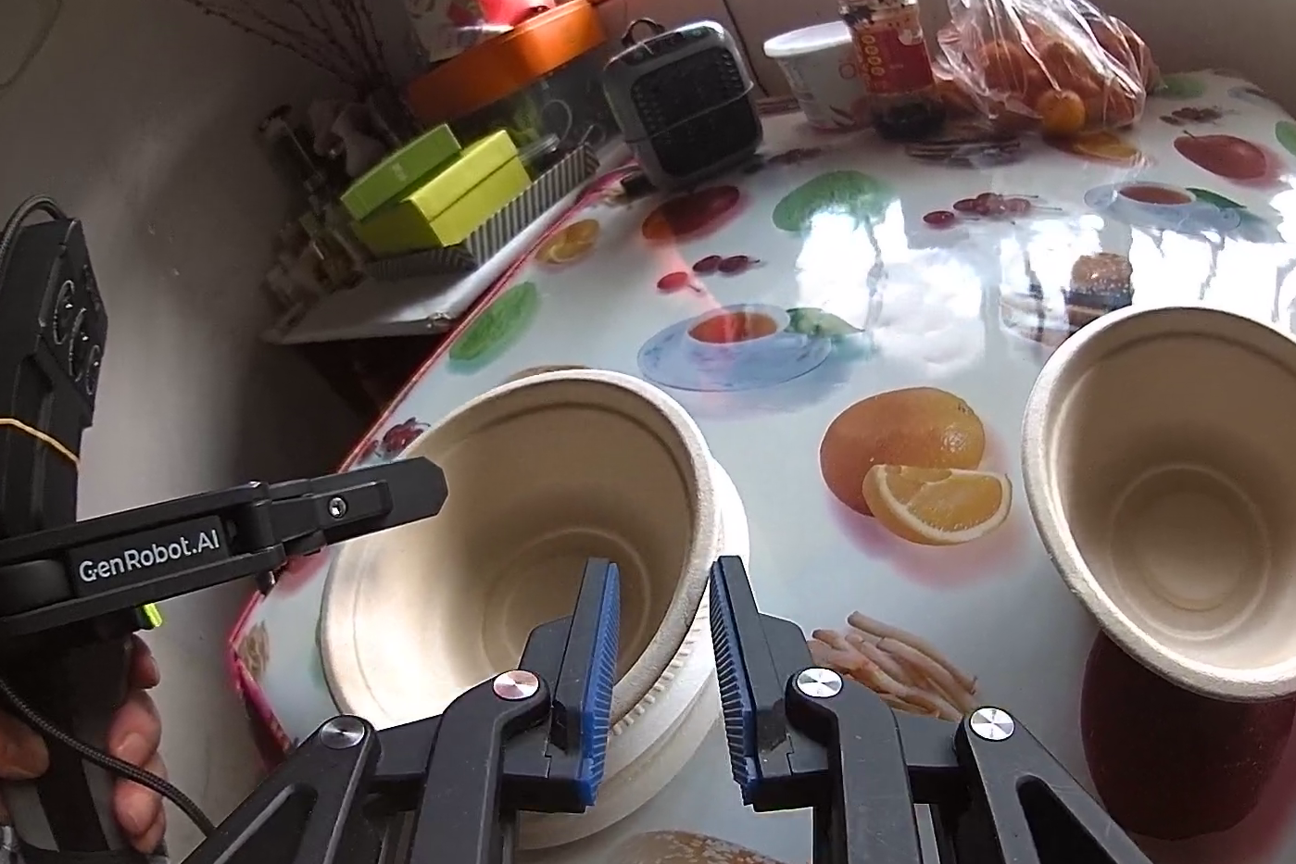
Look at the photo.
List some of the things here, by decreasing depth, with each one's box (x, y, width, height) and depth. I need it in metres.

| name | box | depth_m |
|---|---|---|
| green box | [339, 124, 121, 95] | 0.552 |
| black portable heater | [603, 19, 159, 170] | 0.409 |
| white round lid | [763, 19, 88, 40] | 0.389 |
| orange fruit | [937, 76, 40, 40] | 0.361 |
| orange fruit | [979, 41, 70, 61] | 0.309 |
| orange fruit | [1036, 90, 51, 46] | 0.291 |
| orange fruit | [819, 387, 167, 128] | 0.204 |
| beige paper bowl | [320, 370, 429, 477] | 0.188 |
| orange fruit | [863, 464, 149, 81] | 0.183 |

